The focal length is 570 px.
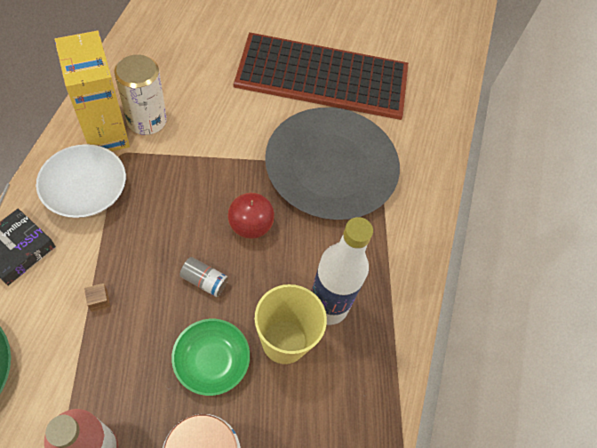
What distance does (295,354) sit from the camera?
27.07 inches

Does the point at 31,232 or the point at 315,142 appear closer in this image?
the point at 31,232

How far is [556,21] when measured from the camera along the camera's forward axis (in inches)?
59.49

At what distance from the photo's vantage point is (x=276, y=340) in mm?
782

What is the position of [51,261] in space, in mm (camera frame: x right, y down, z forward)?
(-358, 55, 810)

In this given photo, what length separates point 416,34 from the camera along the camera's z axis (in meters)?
1.111

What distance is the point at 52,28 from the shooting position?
6.582 feet

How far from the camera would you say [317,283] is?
727 mm

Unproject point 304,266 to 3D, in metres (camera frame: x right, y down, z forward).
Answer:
(0.008, 0.063, 0.845)

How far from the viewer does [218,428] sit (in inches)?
24.96

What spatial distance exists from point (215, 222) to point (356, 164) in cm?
25.3

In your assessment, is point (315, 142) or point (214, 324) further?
point (315, 142)

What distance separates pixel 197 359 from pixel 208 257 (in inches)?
6.06

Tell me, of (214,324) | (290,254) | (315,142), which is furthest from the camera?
(315,142)

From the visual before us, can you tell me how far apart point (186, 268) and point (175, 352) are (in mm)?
118

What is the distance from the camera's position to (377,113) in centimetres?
99.5

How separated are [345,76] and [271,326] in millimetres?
479
